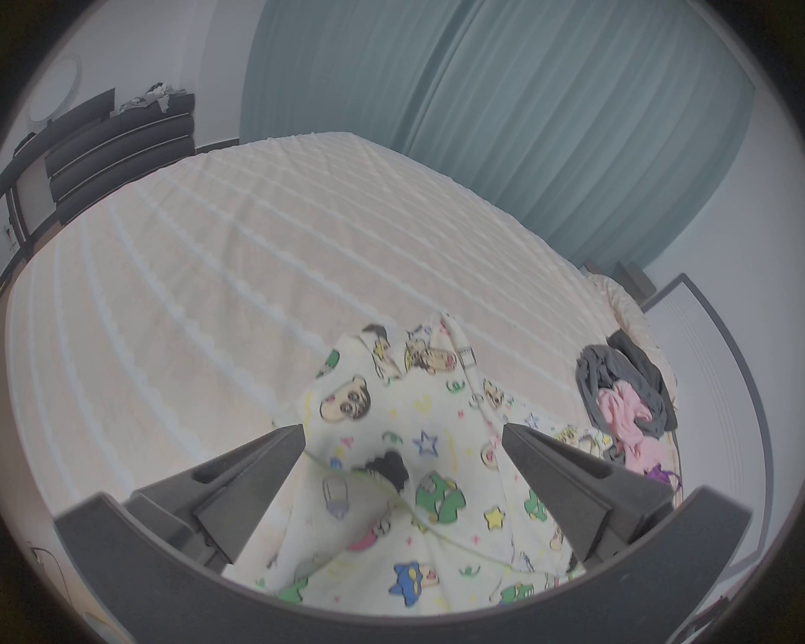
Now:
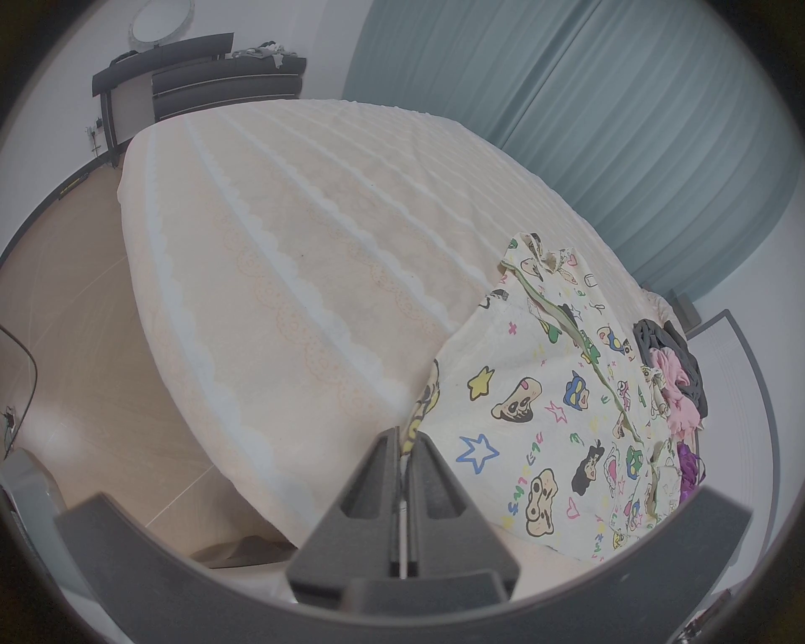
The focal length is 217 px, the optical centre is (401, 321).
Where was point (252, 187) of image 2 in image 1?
out of view
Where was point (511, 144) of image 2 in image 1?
[418, 145]
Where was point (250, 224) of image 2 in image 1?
out of view
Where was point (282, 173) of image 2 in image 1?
[74, 401]
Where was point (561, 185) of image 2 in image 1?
[480, 179]
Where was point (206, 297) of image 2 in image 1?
out of view
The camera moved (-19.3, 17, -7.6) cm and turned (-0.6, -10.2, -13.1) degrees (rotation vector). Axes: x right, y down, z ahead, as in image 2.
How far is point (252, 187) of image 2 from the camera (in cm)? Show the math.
In image 1: out of view, so can't triangulate
Estimated depth ≈ 16.8 cm
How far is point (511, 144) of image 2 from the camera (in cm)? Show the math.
In image 1: (418, 145)
Lens distortion: too large to triangulate
Estimated depth ≈ 107.2 cm
